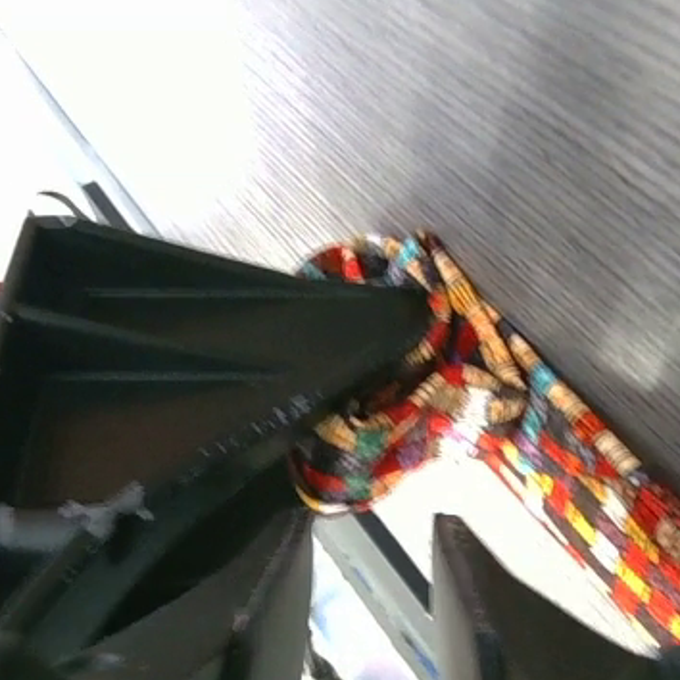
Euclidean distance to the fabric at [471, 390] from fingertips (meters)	0.032
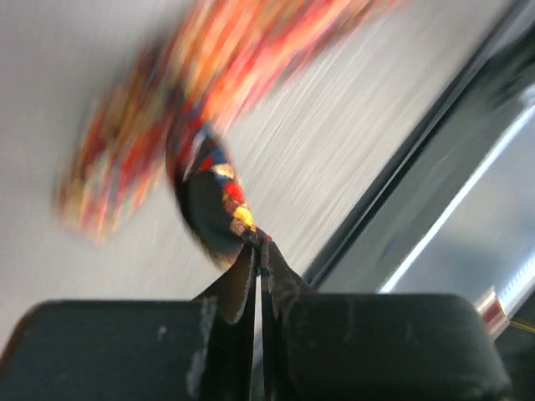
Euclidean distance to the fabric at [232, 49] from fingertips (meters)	0.170
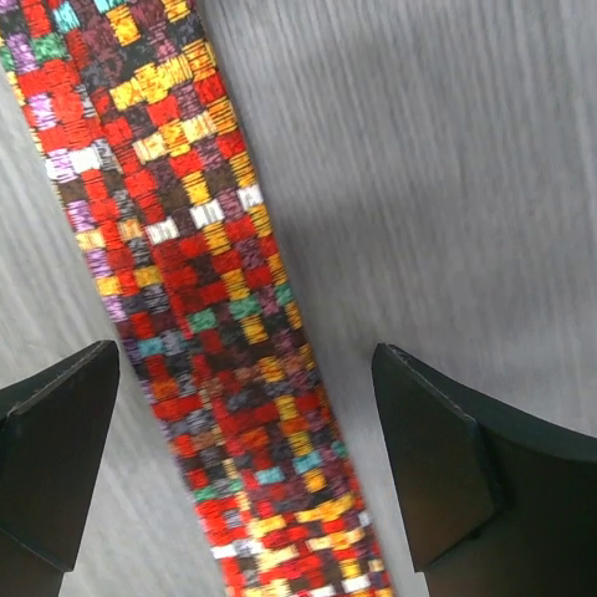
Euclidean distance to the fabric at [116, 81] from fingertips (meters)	0.084
